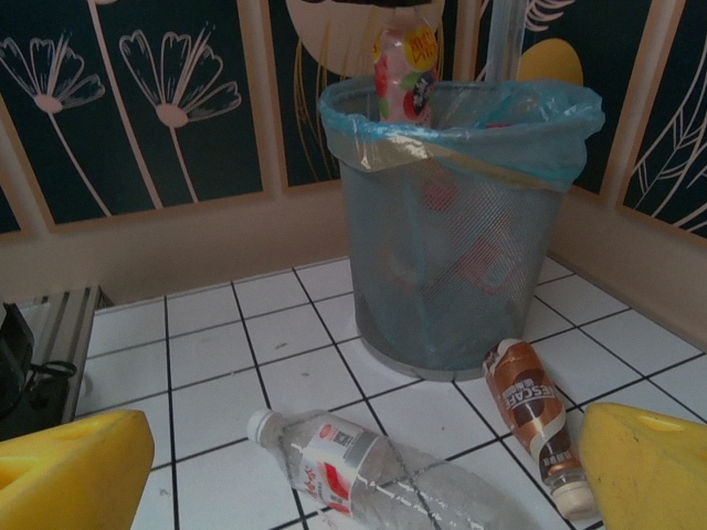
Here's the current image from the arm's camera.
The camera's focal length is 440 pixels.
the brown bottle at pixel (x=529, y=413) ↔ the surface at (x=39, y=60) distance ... 69.1 centimeters
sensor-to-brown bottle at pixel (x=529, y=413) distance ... 39.2 centimeters
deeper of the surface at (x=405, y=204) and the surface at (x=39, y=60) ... the surface at (x=39, y=60)
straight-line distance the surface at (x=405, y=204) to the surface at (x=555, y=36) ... 48.5 centimeters
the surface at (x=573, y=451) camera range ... 37.0 centimeters
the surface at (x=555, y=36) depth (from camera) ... 66.7 centimeters
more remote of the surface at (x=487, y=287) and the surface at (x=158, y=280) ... the surface at (x=158, y=280)
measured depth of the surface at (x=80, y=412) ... 47.1 centimeters
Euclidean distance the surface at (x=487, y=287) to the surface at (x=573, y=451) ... 16.2 centimeters
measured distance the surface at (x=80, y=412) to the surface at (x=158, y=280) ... 29.1 centimeters
